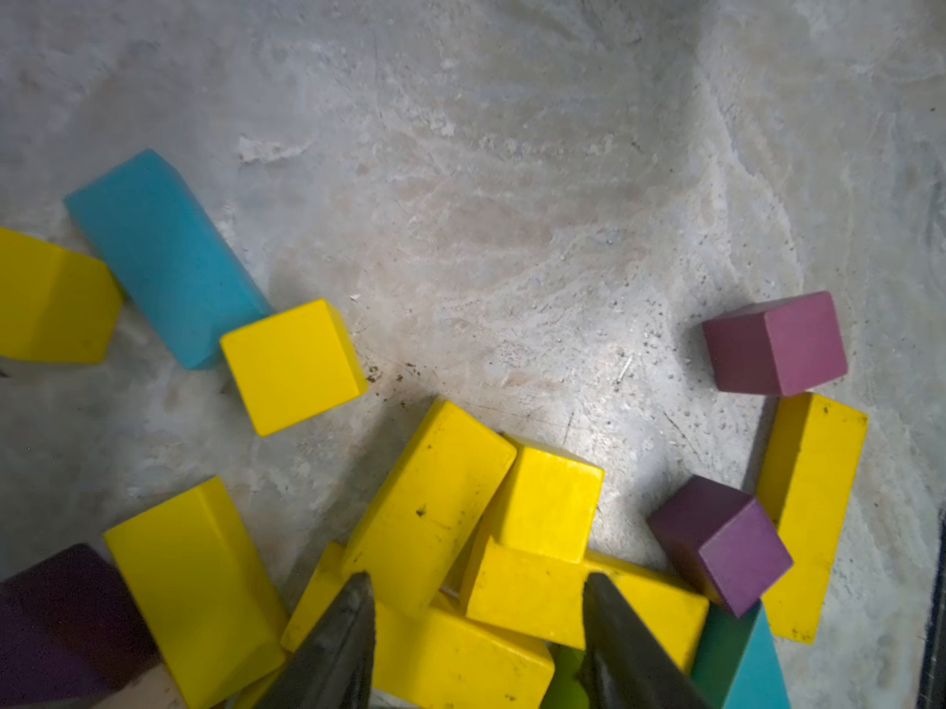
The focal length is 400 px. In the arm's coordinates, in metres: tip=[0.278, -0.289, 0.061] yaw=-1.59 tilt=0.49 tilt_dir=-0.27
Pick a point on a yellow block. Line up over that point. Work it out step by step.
Yellow block: pixel (813, 451)
Where the gripper would land: (465, 535)
Error right in the picture ≈ 0.142 m
Error up in the picture ≈ 0.017 m
Picture right, in the arm's axes = (cos(yaw), sin(yaw)) = (cos(-1.59), sin(-1.59)) = (-0.019, -1.000)
Picture up, in the arm's axes = (-sin(yaw), cos(yaw)) = (1.000, -0.019)
Move = error right × picture right + error up × picture up = 0.142 × (-0.019, -1.000) + 0.017 × (1.000, -0.019) = (0.014, -0.142) m
Target = tip + move = (0.278, -0.289) + (0.014, -0.142) = (0.292, -0.431) m
Length of the move = √(0.014² + (-0.142)²) = 0.143 m
Lined up before moving (within 0.02 m)? 0.143 ≥ 0.02, so no
